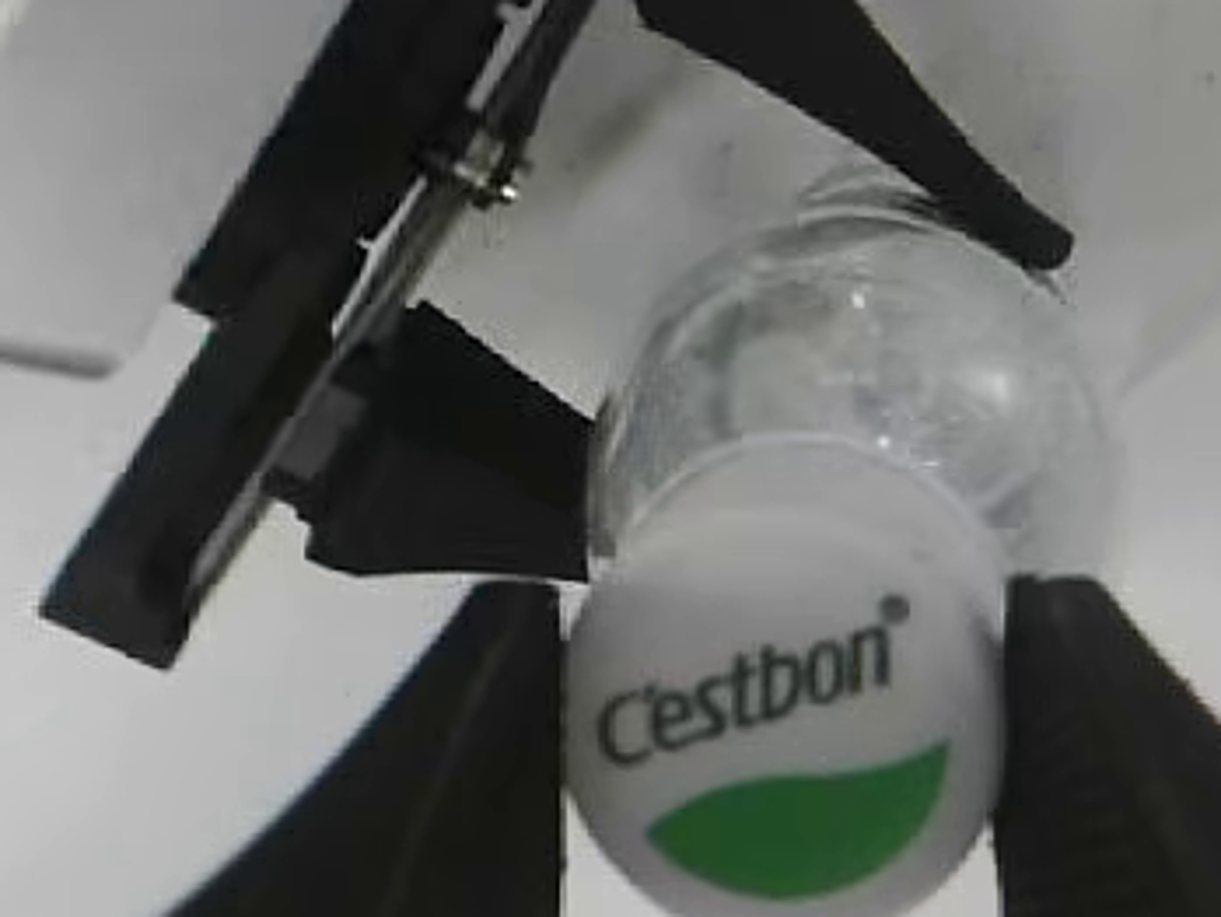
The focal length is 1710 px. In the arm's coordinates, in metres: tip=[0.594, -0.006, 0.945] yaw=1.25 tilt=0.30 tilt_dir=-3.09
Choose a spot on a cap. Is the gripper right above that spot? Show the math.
Cap: pixel (781, 743)
Going straight down, the gripper lands at: (789, 712)
Error right in the picture ≈ 0.000 m
Error up in the picture ≈ 0.001 m
Picture right, in the arm's axes = (cos(yaw), sin(yaw)) = (cos(1.25), sin(1.25)) = (0.315, 0.949)
Picture up, in the arm's axes = (-sin(yaw), cos(yaw)) = (-0.949, 0.315)
Move = error right × picture right + error up × picture up = 0.000 × (0.315, 0.949) + 0.001 × (-0.949, 0.315) = (-0.001, 0.000) m
New position = tip + move = (0.594, -0.006) + (-0.001, 0.000) = (0.593, -0.006) m
Distance to move = √((-0.001)² + 0.000²) = 0.001 m
Lined up (within 0.02 m)? 0.001 < 0.02, so yes
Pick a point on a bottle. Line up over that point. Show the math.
Bottle: pixel (886, 365)
Going straight down, the gripper lands at: (789, 712)
Error right in the picture ≈ 0.005 m
Error up in the picture ≈ 0.020 m
Picture right, in the arm's axes = (cos(yaw), sin(yaw)) = (cos(1.25), sin(1.25)) = (0.315, 0.949)
Picture up, in the arm's axes = (-sin(yaw), cos(yaw)) = (-0.949, 0.315)
Move = error right × picture right + error up × picture up = 0.005 × (0.315, 0.949) + 0.020 × (-0.949, 0.315) = (-0.017, 0.011) m
New position = tip + move = (0.594, -0.006) + (-0.017, 0.011) = (0.577, 0.005) m
Distance to move = √((-0.017)² + 0.011²) = 0.02025 m
Lined up before moving (within 0.02 m)? 0.02025 ≥ 0.02, so no
